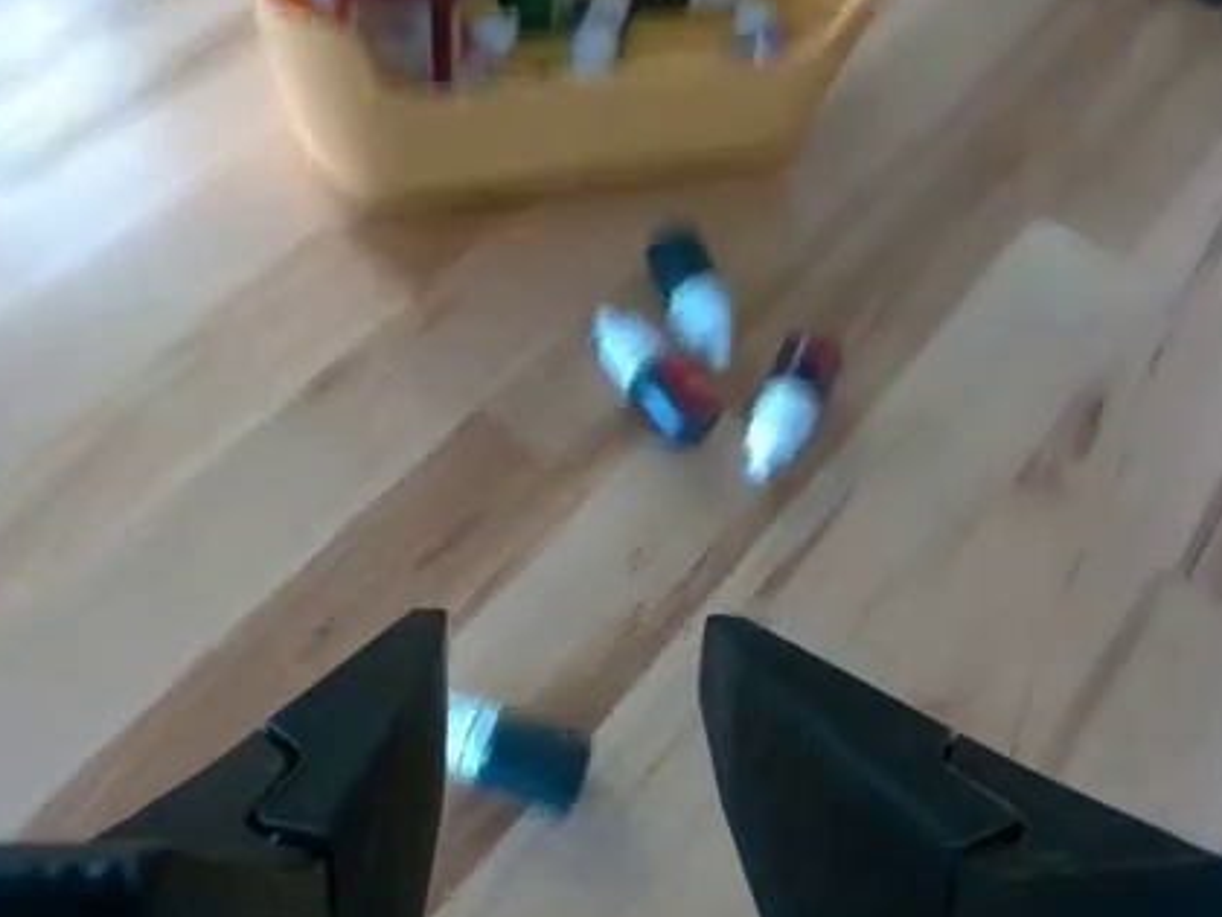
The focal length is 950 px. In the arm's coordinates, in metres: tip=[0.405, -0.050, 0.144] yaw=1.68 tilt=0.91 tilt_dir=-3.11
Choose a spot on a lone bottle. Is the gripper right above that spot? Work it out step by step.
Lone bottle: at (513, 752)
Where the gripper would land: (493, 876)
Error right in the image ≈ 0.004 m
Error up in the image ≈ 0.025 m
Image right, in the arm's axes = (cos(yaw), sin(yaw)) = (cos(1.68), sin(1.68)) = (-0.109, 0.994)
Image up, in the arm's axes = (-sin(yaw), cos(yaw)) = (-0.994, -0.109)
Move = error right × image right + error up × image up = 0.004 × (-0.109, 0.994) + 0.025 × (-0.994, -0.109) = (-0.025, 0.001) m
Target = tip + move = (0.405, -0.050) + (-0.025, 0.001) = (0.380, -0.049) m
Distance to move = √((-0.025)² + 0.001²) = 0.025 m
Lined up (within 0.02 m)? 0.025 ≥ 0.02, so no
